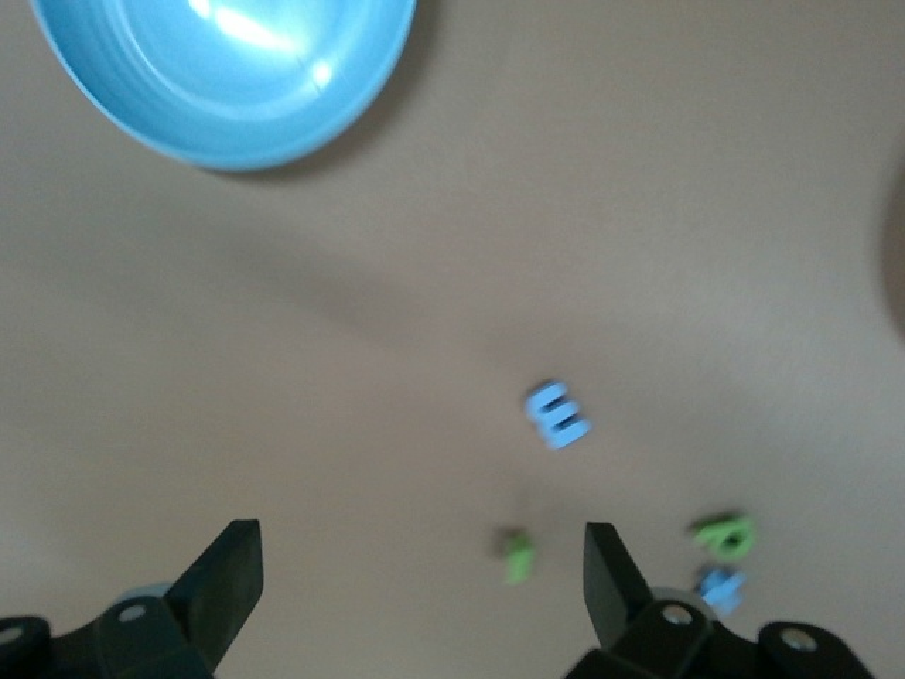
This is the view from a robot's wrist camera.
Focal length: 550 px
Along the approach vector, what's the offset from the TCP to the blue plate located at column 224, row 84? 0.145 m
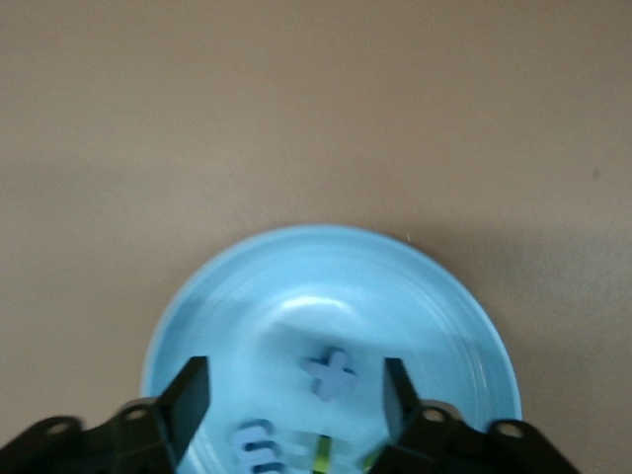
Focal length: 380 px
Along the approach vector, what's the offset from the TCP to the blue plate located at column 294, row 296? 0.057 m
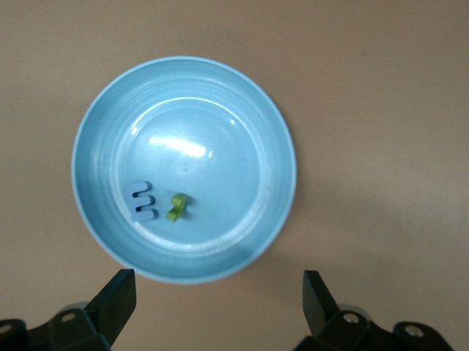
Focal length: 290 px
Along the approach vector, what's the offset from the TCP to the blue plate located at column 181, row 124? 0.109 m
